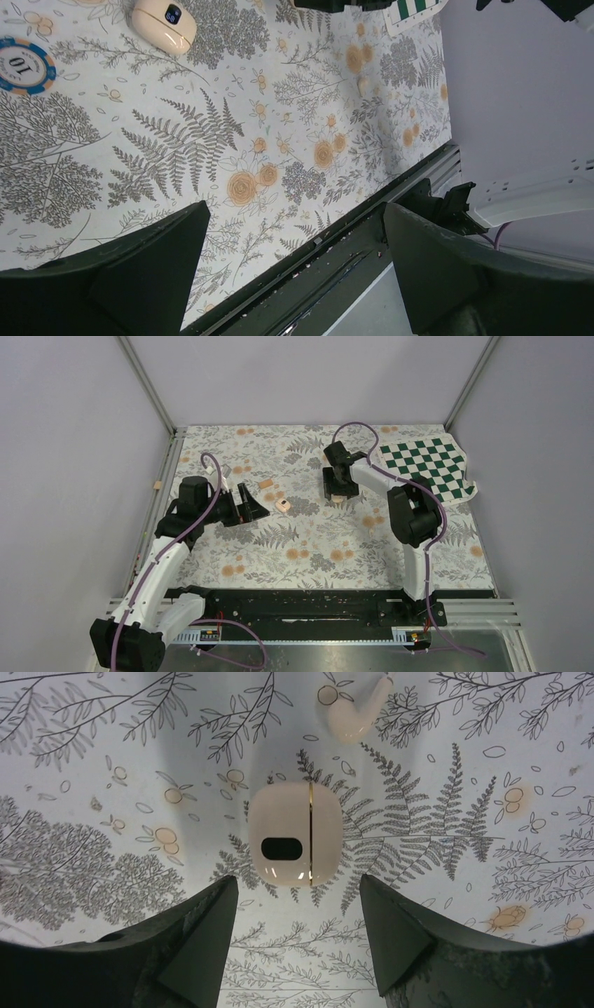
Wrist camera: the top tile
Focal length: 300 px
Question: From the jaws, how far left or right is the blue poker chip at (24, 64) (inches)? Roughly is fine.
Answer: 8 in to the left, roughly.

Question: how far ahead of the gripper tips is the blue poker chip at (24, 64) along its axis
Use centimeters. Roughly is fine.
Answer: It's 12 cm.

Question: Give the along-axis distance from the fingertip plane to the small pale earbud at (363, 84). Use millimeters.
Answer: 358 mm forward.

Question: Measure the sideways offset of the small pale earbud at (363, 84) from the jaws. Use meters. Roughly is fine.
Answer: It's 0.11 m to the right.

